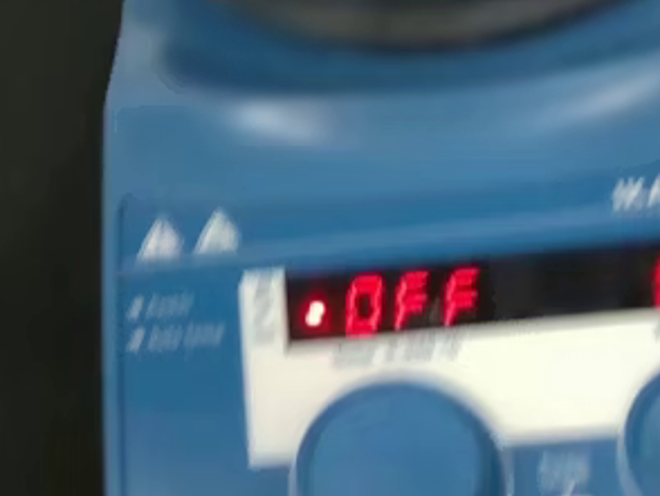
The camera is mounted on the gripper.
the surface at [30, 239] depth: 36.0 cm
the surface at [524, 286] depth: 27.9 cm
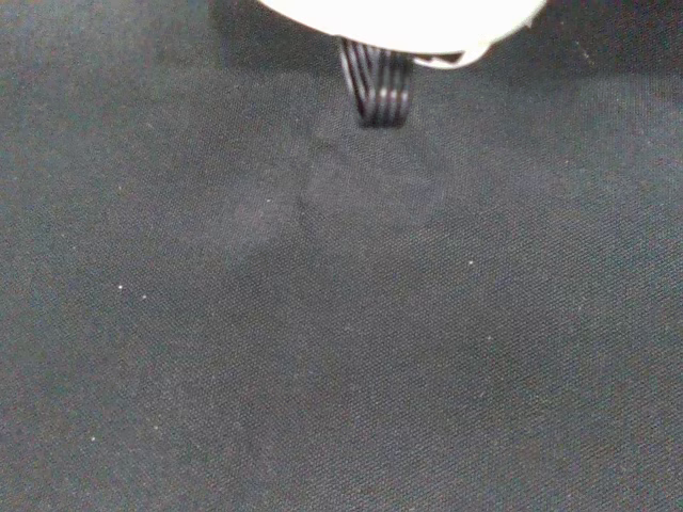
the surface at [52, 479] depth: 15.5 cm
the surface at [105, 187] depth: 18.1 cm
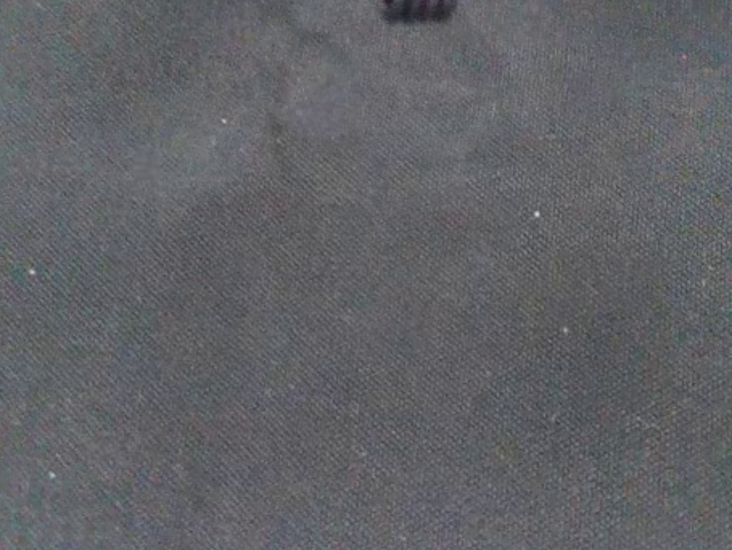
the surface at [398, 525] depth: 15.1 cm
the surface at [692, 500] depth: 15.0 cm
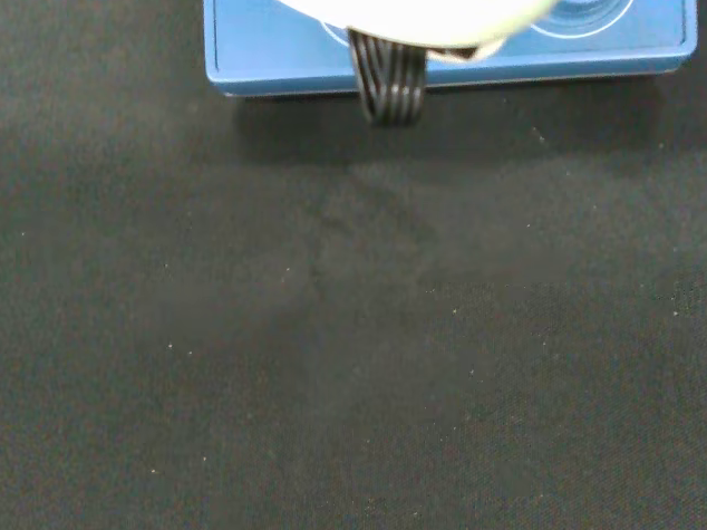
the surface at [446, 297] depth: 21.4 cm
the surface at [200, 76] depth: 26.0 cm
